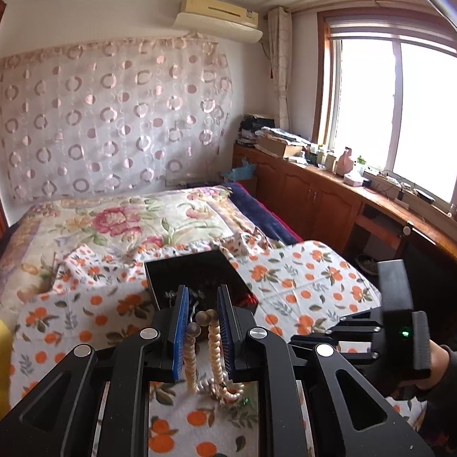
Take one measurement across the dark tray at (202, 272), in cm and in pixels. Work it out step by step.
Physical span: about 15.0 cm
Opposite edges: (147, 279), (244, 282)
Span in the image = sqrt((244 - 147)^2 + (282 - 279)^2) = 97 px
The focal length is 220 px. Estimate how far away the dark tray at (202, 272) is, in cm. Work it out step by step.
Depth = focal length * physical span / span in the image = 220 * 15.0 / 97 = 34.0 cm
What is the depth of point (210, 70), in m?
1.685
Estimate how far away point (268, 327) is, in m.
0.301
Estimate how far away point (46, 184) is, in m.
1.627
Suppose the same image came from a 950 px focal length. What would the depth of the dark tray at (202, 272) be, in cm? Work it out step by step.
Depth = focal length * physical span / span in the image = 950 * 15.0 / 97 = 146.9 cm
